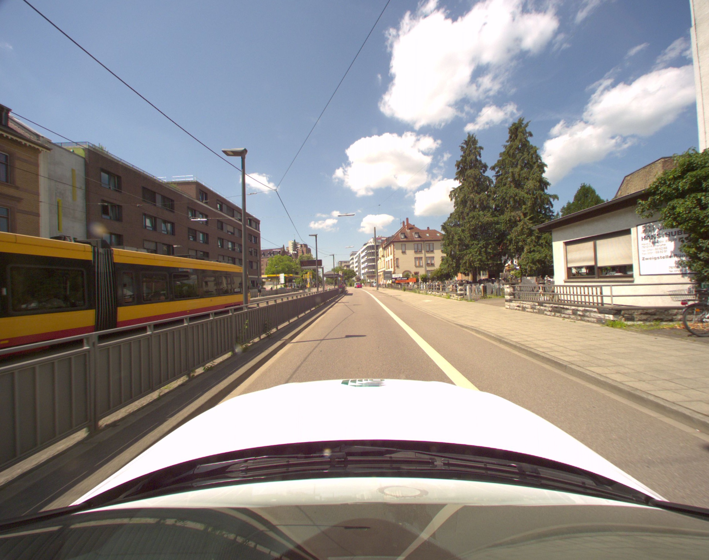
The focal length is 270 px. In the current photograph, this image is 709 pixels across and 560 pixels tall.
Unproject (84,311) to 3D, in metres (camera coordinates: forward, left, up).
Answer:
(8.37, 8.68, -1.04)

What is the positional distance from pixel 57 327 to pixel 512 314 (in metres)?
14.5

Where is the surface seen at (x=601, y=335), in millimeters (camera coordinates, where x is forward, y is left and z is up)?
(5960, -5430, -1269)

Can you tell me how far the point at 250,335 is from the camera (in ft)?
20.7

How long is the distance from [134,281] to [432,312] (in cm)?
1263

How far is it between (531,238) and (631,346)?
22383 millimetres

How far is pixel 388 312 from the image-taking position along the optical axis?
42.7 feet

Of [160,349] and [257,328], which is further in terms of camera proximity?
[257,328]

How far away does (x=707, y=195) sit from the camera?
5858mm

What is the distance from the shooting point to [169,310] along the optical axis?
12083 millimetres

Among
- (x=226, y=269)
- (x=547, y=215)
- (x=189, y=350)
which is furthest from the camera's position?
(x=547, y=215)

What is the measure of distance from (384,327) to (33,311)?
967cm

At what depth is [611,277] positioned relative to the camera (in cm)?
889

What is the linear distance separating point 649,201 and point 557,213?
1921cm

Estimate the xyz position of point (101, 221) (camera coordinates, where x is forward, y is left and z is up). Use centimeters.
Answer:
(2435, 2369, 520)

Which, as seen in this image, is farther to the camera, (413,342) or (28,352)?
(28,352)

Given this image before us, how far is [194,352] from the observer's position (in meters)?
4.17

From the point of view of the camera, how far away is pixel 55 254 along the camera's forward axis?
7702mm

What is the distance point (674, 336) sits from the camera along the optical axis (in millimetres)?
5542

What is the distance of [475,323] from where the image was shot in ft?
28.3

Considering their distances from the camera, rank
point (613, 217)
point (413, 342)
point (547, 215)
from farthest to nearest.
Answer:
point (547, 215)
point (613, 217)
point (413, 342)

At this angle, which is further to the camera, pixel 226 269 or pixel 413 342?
pixel 226 269

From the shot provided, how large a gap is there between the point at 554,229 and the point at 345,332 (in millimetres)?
9986
